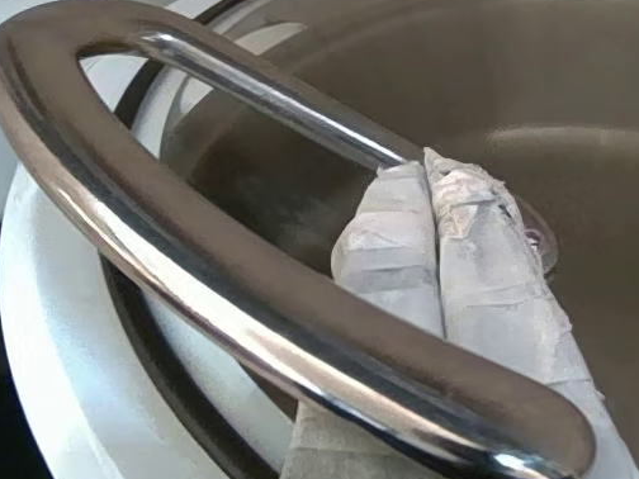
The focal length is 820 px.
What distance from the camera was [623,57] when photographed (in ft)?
1.103

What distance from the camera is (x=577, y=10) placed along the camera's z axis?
0.334 metres

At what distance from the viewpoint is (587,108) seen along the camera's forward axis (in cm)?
33.7

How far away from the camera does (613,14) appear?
0.335m

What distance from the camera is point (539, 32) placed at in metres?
0.333
